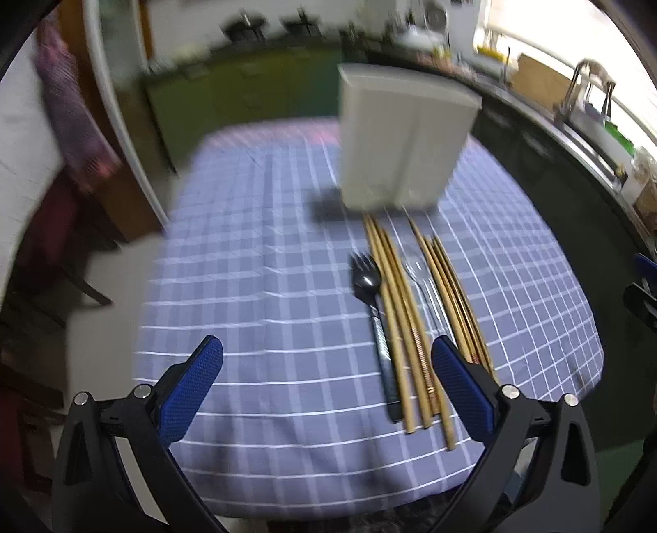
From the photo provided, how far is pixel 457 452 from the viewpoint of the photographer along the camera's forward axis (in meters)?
0.158

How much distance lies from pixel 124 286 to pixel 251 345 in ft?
4.271

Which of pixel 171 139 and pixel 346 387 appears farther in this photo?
pixel 171 139

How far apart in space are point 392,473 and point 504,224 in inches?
14.28

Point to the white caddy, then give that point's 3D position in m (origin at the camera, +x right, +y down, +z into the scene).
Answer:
[405, 139], at (0.078, -0.128, 0.217)

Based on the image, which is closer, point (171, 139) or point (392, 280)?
point (392, 280)

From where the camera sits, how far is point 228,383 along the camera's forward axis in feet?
0.637

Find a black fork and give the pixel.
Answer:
(371,303)

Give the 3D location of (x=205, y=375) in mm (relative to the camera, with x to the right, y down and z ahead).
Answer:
(-50, 44, 89)

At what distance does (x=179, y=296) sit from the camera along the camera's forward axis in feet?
0.785

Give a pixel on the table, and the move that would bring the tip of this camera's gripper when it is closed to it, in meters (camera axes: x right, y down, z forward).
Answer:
(263, 287), offset (-0.063, -0.016, 0.119)

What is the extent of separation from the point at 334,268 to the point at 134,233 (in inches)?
55.79

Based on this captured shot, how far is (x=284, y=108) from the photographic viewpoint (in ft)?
4.789

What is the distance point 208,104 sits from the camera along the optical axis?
1.201 metres

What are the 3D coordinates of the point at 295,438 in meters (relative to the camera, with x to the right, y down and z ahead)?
(-0.024, 0.138, 0.171)

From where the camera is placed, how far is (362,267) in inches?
10.00

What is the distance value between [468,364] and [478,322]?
18.6cm

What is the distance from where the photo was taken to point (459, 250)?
283 mm

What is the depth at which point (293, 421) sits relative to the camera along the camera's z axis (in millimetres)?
179

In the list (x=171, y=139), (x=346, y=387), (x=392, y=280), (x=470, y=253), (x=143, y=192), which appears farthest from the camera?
(x=171, y=139)
